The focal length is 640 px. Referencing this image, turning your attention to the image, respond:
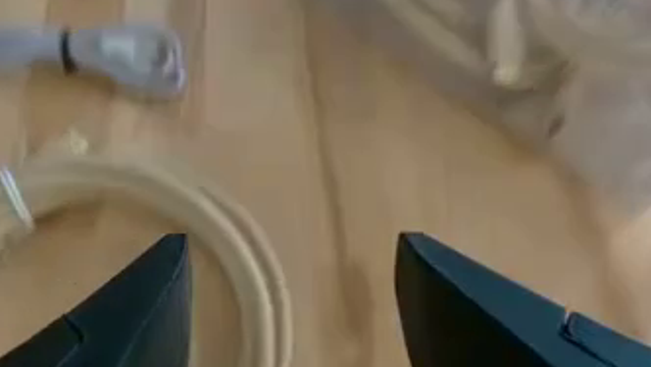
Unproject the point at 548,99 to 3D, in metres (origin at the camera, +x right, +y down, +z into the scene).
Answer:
(0.101, -0.039, 0.307)

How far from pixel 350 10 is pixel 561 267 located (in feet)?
0.55

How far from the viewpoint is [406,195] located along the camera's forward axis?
29.3 centimetres

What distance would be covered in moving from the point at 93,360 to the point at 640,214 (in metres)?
0.29

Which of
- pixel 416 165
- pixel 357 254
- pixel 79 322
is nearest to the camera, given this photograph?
pixel 79 322

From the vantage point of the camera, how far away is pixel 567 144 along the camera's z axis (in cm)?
31.1

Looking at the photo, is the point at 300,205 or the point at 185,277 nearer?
the point at 185,277

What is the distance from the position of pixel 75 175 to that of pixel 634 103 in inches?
9.40

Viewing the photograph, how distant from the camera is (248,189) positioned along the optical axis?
0.28 m

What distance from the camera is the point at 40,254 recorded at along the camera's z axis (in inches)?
9.96

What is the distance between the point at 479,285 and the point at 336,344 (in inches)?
6.60

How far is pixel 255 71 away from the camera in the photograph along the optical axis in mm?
321

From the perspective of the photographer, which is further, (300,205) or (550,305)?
(300,205)

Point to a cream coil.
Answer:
(95, 281)

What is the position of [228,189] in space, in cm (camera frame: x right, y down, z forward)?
(-4.4, 0.2, 28.3)

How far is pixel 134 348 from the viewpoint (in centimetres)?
6.7

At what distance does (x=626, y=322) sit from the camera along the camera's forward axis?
0.900 feet

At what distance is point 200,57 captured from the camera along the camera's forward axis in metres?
0.32
